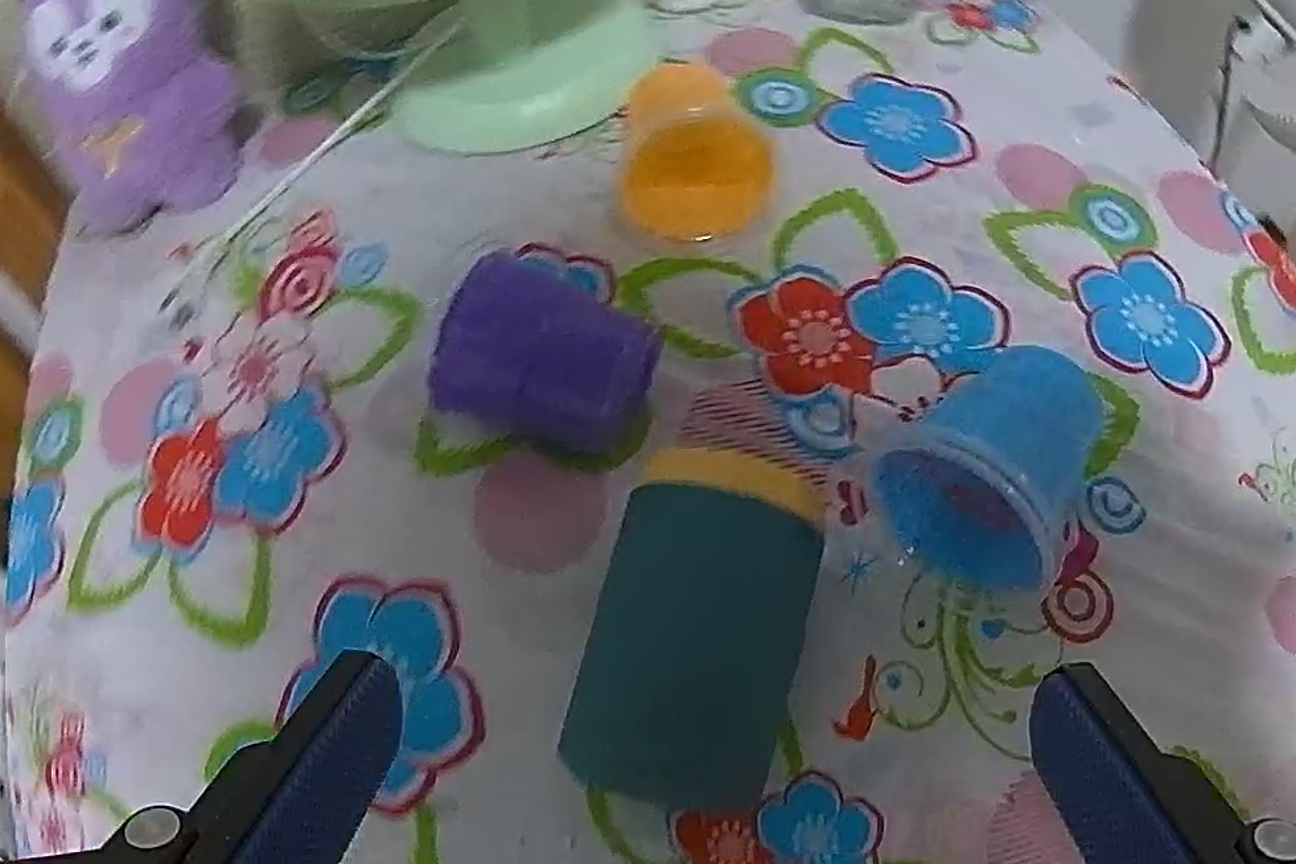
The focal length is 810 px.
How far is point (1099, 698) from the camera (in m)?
0.098
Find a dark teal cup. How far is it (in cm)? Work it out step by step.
Location: (698, 628)
Edges: (650, 805), (740, 490)
Apparent span = sqrt((740 - 650)**2 + (805 - 490)**2) = 328 px
Physical span ~ 10.1 cm
Depth = focal length * physical span / apparent span = 810 * 10.1 / 328 = 24.9 cm
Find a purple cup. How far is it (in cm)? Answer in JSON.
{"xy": [546, 350], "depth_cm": 28.6}
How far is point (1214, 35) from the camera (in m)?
0.761
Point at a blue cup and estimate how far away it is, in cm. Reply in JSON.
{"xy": [988, 469], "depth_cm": 23.1}
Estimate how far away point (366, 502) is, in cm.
32.1
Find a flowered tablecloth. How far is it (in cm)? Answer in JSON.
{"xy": [1167, 145], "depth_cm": 41.2}
